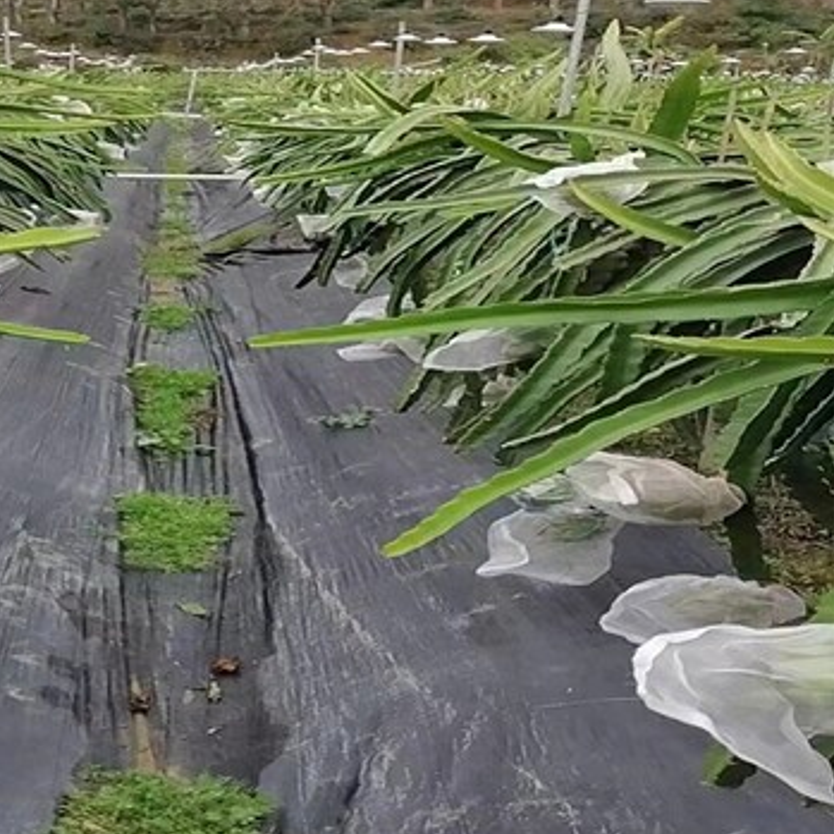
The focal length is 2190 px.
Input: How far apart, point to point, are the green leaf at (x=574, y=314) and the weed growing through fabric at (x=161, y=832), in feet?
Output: 5.1
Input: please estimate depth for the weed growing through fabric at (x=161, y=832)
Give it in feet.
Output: 11.2
